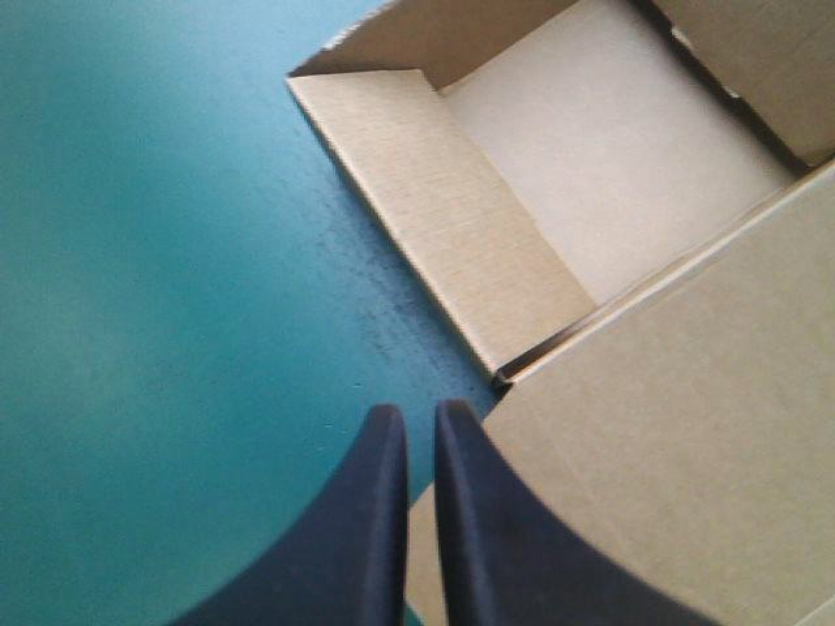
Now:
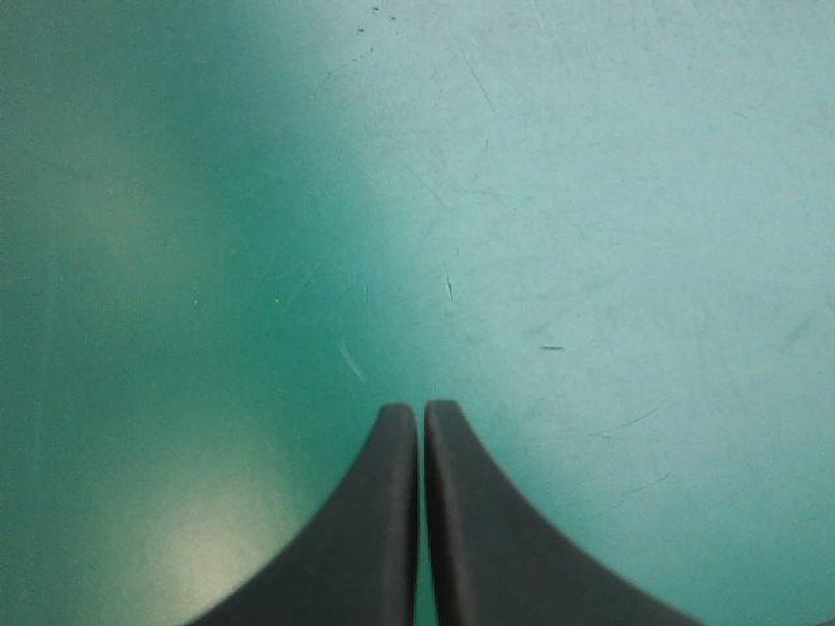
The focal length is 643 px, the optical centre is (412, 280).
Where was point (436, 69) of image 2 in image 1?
hidden
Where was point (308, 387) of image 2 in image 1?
out of view
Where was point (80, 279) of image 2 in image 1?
out of view
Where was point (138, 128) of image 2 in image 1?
[148, 579]
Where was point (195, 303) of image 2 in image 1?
out of view
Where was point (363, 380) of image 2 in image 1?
out of view
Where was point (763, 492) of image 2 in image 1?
out of view
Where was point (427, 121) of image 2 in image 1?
hidden
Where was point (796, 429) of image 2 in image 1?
out of view
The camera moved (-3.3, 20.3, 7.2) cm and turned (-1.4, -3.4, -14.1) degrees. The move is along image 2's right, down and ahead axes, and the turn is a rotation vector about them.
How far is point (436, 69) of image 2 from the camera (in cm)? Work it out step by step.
In image 1: hidden, so can't triangulate
Depth ~ 31.7 cm
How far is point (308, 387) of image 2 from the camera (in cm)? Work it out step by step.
In image 1: out of view, so can't triangulate
Depth ~ 28.4 cm
